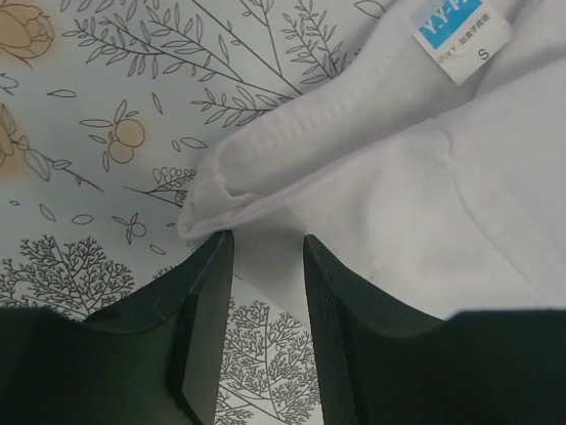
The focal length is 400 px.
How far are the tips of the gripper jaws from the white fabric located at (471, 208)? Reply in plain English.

The white fabric located at (471, 208) sits 8.6cm from the gripper's fingertips.

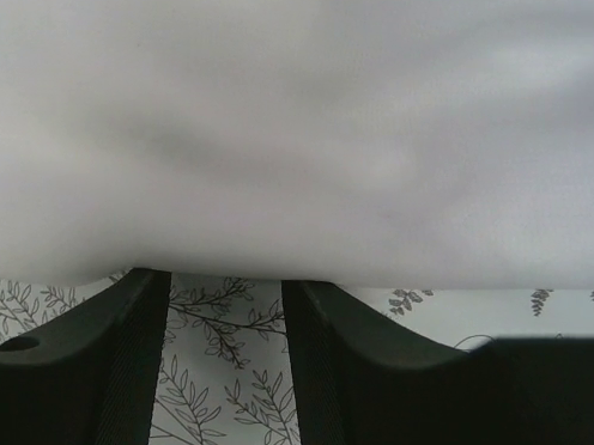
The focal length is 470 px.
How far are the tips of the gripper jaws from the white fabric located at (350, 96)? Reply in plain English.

The white fabric located at (350, 96) sits 6.2cm from the gripper's fingertips.

